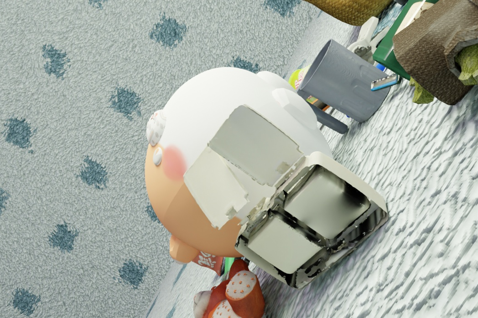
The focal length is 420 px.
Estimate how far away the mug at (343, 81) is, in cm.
62.4
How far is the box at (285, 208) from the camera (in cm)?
43.3
